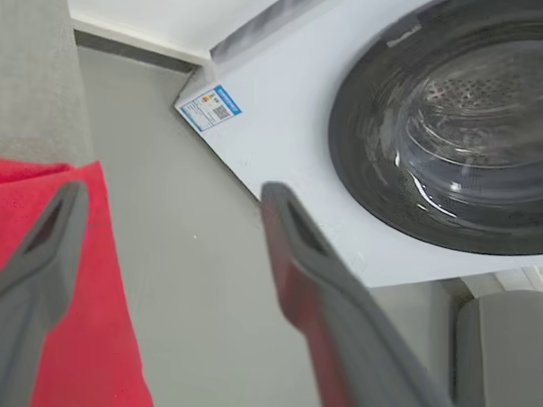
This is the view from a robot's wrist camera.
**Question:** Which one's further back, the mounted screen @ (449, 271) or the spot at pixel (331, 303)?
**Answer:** no mounted screen in this image

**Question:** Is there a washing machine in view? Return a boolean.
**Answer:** true

